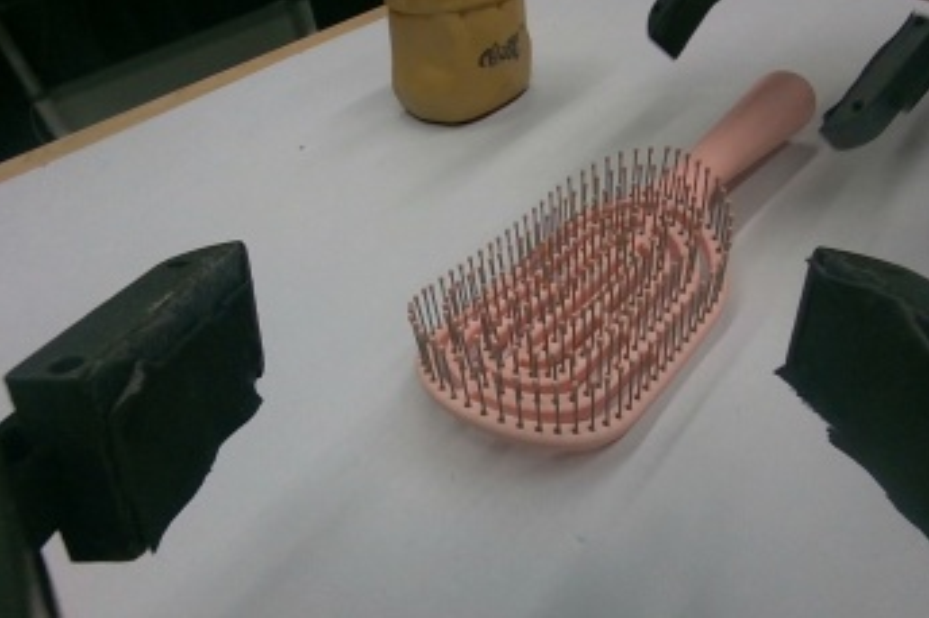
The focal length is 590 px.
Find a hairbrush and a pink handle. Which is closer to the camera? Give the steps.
Hairbrush: at (560, 325), depth ≈ 18.5 cm
Pink handle: at (771, 111), depth ≈ 24.9 cm
Comparison: 18.5 < 24.9
Answer: hairbrush
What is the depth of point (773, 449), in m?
0.159
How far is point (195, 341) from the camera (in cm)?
7.7
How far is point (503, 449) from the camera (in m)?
0.168
